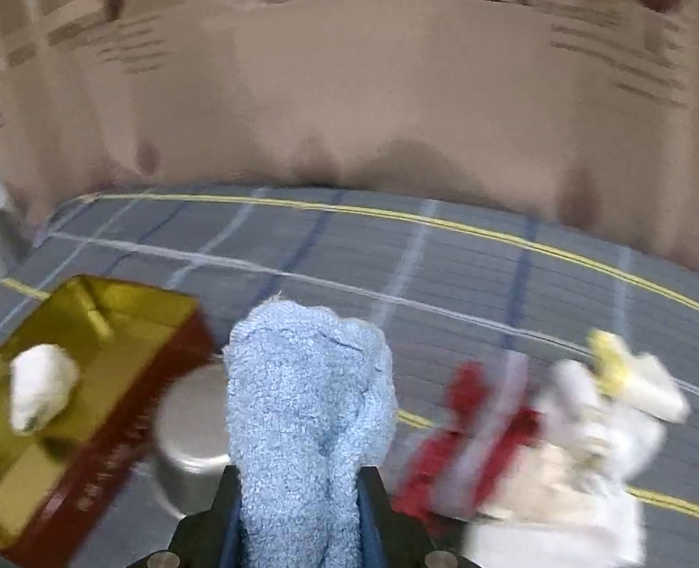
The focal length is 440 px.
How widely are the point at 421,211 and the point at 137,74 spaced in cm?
39.7

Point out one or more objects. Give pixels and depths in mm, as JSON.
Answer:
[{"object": "blue terry towel", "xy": [309, 424], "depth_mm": 107}, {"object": "tin", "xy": [75, 397], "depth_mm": 307}]

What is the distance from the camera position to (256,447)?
0.101 m

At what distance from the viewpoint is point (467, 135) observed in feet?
1.332

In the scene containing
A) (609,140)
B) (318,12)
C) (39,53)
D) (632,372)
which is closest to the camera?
(632,372)

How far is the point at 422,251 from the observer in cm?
41.7

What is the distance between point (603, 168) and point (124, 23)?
0.536 m

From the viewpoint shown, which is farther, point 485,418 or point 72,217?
point 72,217

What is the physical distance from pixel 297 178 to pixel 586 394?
39.0cm

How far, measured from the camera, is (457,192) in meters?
0.449

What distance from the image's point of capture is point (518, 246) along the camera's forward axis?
0.404m

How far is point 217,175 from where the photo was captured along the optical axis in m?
0.559

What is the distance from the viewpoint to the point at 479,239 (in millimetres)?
416

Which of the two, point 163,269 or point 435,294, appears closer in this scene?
point 435,294

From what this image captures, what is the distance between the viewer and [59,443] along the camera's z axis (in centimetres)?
27.2

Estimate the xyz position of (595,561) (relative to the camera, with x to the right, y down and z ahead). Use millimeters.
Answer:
(115, 114, 142)

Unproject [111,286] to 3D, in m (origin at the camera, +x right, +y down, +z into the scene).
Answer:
(-0.217, -0.005, 0.360)

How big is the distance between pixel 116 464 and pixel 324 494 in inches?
8.46
